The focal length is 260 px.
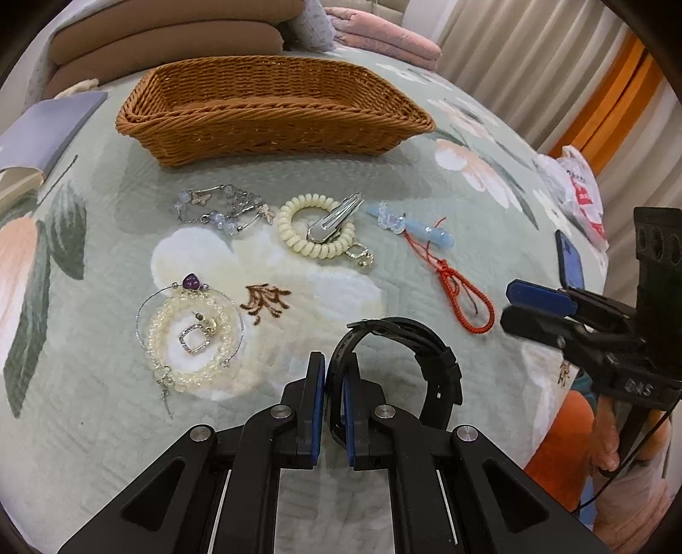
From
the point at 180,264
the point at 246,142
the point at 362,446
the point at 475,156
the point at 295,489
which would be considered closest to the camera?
the point at 362,446

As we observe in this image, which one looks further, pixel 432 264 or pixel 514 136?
pixel 514 136

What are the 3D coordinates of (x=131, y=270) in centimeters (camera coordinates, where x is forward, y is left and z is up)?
(12.8, 12.8, 1.3)

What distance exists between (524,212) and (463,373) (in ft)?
1.091

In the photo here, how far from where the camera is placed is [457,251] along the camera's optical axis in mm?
217

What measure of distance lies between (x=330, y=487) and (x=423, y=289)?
0.471 feet

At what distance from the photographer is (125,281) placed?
0.124 meters

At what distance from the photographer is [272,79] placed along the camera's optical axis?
0.243 m

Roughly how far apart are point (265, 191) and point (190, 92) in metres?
0.199

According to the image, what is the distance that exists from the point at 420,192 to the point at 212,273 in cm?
20.9

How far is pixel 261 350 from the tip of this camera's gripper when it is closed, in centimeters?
3.9

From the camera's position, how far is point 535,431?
15.3cm

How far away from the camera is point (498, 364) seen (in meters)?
0.173

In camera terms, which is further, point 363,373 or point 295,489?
point 363,373

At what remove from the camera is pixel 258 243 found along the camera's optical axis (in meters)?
0.164

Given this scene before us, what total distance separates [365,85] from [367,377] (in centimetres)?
35.1

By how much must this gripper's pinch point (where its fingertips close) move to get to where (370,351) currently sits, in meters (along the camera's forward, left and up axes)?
(0.020, -0.020, 0.000)

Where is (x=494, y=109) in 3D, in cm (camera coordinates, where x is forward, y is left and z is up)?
(125.6, -111.2, 127.3)

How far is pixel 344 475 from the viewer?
0.112 metres

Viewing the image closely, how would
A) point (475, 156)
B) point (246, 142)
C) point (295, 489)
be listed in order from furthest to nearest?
point (475, 156) > point (246, 142) > point (295, 489)

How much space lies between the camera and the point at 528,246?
279mm

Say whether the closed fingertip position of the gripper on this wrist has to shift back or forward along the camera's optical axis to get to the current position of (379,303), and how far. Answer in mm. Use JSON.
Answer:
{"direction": "forward", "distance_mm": 38}

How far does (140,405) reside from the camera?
0.098 m

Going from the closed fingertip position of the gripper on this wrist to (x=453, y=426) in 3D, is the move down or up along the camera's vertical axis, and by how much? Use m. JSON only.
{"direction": "down", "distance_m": 0.051}

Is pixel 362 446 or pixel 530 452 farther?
pixel 530 452

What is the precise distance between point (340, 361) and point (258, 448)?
5.4cm

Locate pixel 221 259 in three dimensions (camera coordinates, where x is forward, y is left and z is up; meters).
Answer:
(0.151, 0.070, 0.020)
